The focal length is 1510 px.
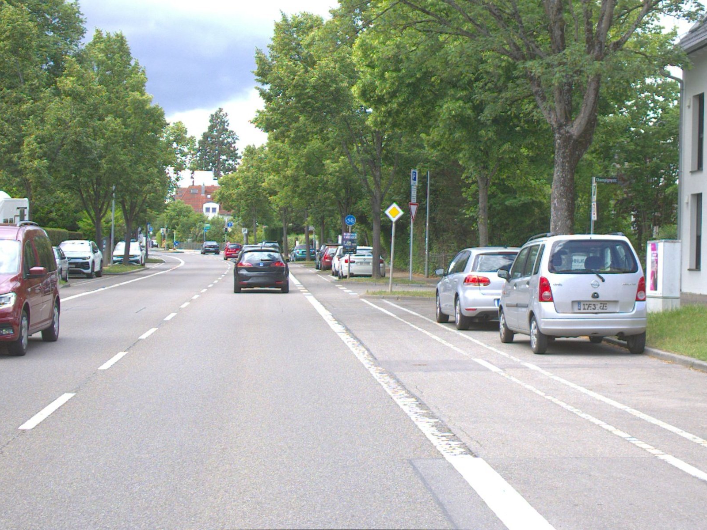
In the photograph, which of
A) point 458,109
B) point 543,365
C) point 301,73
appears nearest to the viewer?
point 543,365

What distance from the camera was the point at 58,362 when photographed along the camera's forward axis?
1940cm

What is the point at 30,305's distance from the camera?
20.5 m

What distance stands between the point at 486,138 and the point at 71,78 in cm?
2526

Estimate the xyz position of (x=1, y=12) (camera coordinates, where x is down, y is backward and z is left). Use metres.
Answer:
(-9.90, -59.51, 13.86)

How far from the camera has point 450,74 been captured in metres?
41.9

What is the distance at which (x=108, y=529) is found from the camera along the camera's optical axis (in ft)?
27.1

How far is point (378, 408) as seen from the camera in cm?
1442

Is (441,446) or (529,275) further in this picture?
(529,275)

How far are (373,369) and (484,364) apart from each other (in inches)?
62.0

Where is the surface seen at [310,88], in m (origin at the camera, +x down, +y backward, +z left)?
(-6.35, -54.75, 1.54)

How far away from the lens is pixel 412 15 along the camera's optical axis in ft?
116

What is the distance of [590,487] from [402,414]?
14.0 feet

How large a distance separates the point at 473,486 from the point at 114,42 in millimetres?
66588

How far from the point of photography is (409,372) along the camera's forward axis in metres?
18.2

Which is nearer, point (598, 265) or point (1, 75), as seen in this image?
point (598, 265)

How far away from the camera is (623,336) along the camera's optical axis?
20.9m

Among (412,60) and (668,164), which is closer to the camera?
(412,60)

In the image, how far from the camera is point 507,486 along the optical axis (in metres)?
9.67

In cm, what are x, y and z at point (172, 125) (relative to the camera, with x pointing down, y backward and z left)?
(-680, -7400, 887)

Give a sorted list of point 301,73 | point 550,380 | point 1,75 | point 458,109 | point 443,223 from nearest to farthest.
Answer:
point 550,380 → point 458,109 → point 301,73 → point 1,75 → point 443,223

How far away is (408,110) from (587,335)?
80.2ft

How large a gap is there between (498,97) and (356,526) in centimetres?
2867
